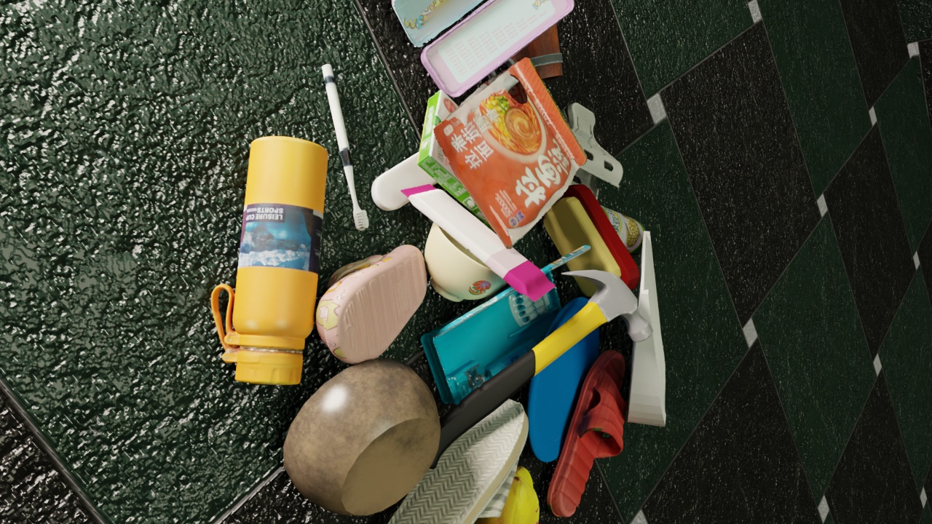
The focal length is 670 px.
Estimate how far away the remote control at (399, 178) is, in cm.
80.7
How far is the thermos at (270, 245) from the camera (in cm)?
65.3
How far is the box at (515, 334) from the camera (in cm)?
84.1
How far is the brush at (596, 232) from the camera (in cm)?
91.7
